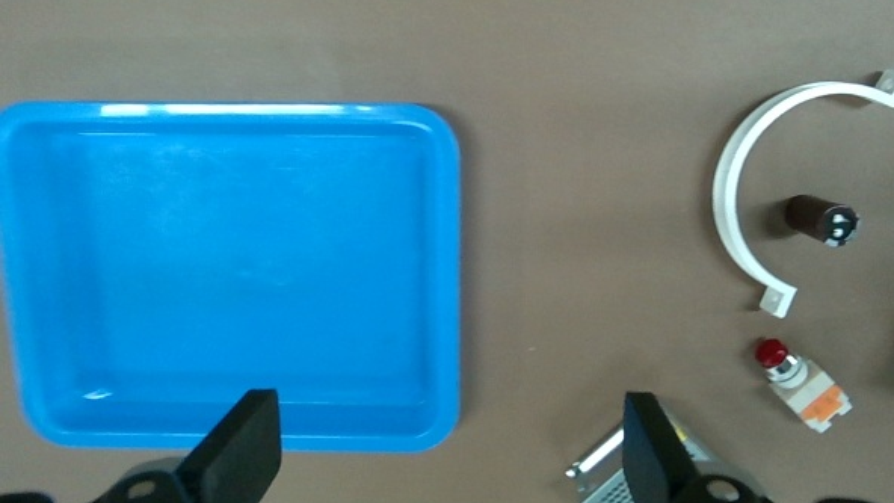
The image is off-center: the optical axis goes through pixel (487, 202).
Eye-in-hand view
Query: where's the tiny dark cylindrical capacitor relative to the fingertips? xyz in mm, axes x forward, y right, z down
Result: [238, 248, -48]
